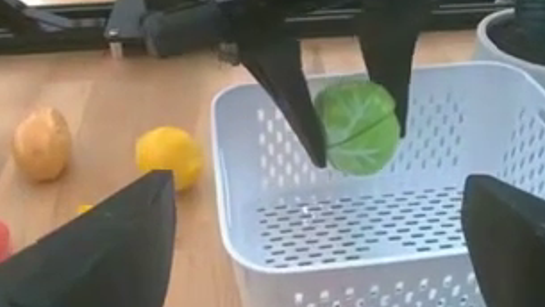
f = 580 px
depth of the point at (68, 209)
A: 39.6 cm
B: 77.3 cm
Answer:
A
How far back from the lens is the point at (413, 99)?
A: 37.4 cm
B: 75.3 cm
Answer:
A
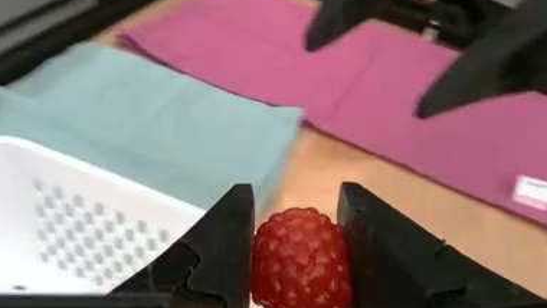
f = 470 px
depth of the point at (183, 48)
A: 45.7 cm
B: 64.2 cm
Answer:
A
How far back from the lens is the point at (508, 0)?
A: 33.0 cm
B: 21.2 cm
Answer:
B
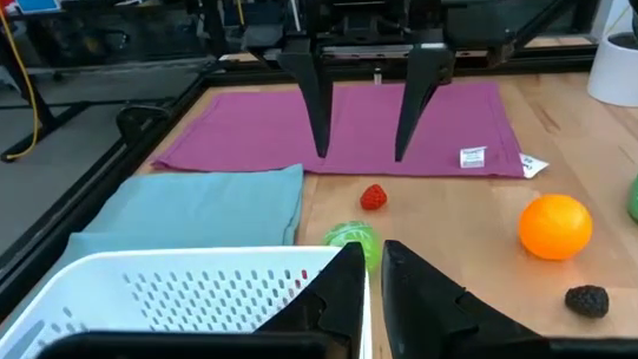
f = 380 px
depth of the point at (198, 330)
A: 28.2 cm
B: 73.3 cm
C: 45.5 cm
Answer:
A
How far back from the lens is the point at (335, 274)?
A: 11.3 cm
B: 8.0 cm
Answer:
B
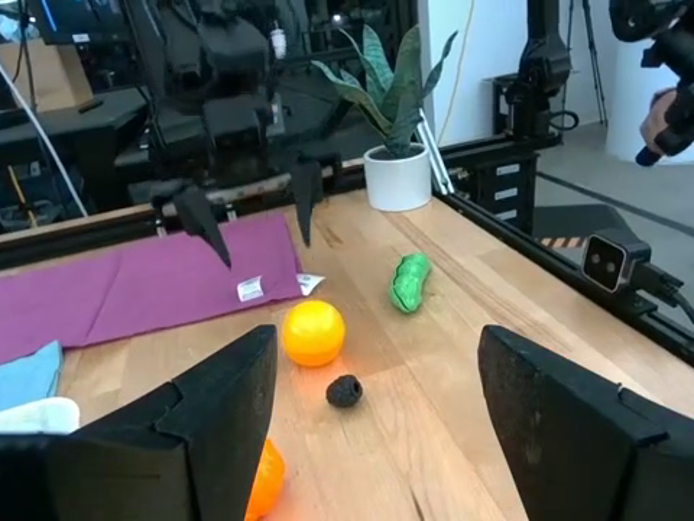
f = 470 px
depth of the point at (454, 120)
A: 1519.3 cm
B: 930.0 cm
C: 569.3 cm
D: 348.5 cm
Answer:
D
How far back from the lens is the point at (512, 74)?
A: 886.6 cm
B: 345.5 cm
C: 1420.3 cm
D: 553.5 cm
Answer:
B
